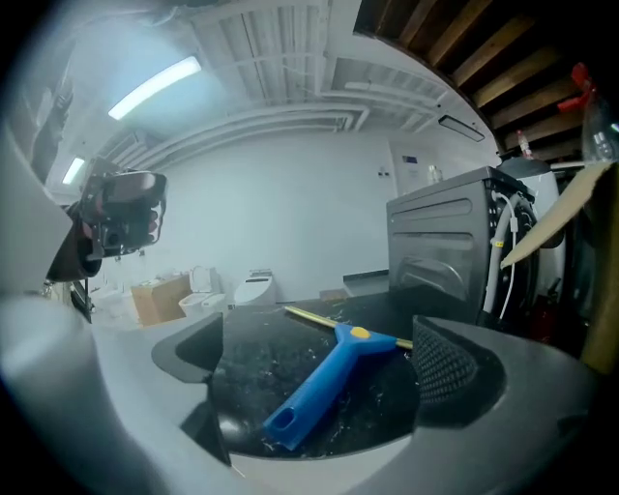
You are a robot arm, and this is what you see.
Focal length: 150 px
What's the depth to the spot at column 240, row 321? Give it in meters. 0.26 m
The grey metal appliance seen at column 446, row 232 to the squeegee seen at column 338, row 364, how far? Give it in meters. 0.48 m
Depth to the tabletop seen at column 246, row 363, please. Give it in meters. 0.15 m
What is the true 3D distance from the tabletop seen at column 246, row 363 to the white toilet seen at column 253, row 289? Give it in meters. 1.53 m
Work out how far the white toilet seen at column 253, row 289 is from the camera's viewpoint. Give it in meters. 1.54 m
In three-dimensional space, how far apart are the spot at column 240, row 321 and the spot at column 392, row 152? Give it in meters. 2.72 m
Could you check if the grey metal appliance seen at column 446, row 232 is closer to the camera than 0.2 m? No
